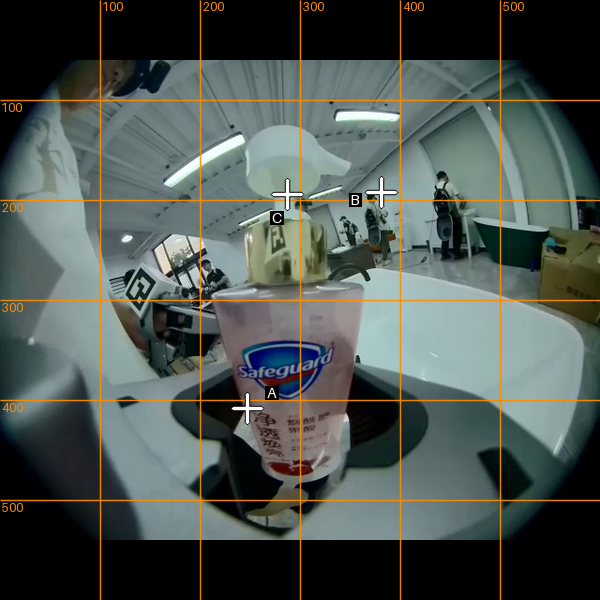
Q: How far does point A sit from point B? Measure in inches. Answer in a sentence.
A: The distance is about 214.7 in.
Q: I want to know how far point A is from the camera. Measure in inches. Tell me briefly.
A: Somewhere near 2.5 in.
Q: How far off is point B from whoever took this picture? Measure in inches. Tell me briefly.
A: Depth: 138.7 in.
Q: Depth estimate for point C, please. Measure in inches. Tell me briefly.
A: About 2.5 in from the camera.
